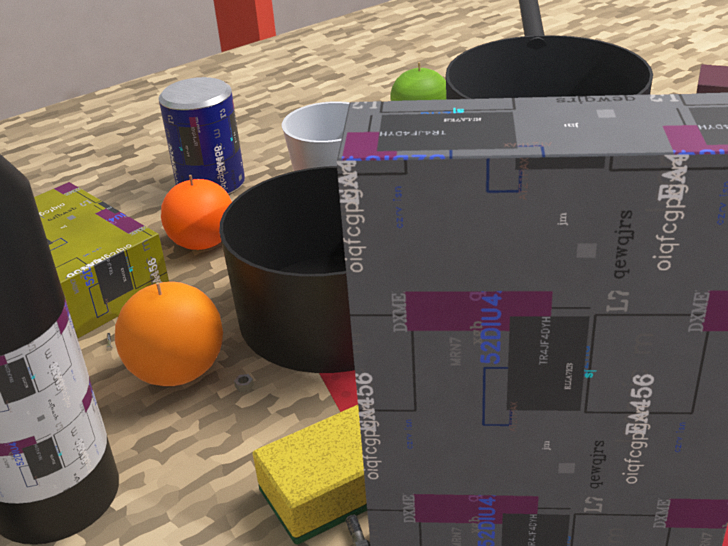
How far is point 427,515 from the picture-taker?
19.69 inches

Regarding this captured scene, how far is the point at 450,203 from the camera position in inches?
15.24

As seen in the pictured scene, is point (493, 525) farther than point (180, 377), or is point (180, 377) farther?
point (180, 377)

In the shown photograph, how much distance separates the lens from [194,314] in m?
0.69

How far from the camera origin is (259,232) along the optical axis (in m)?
0.80

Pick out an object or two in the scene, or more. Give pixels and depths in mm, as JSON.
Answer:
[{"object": "sponge", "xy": [314, 475], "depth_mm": 582}, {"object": "bolt", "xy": [356, 532], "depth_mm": 578}]

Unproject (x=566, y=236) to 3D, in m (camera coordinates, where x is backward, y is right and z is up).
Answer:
(-0.392, 0.087, 0.016)

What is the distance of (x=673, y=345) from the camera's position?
0.42 metres

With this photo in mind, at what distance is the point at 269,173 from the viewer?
1.00m

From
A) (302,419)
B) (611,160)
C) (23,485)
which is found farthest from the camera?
(302,419)

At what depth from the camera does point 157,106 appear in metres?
1.17

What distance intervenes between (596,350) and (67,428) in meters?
0.33

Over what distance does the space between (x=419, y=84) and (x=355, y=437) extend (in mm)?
538

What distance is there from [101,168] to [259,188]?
33.2 centimetres

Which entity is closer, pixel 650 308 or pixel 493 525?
pixel 650 308

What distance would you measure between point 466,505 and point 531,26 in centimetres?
65.1

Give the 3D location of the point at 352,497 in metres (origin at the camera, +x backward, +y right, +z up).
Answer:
(-0.589, -0.007, -0.144)

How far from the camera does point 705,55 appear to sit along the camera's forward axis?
1199 mm
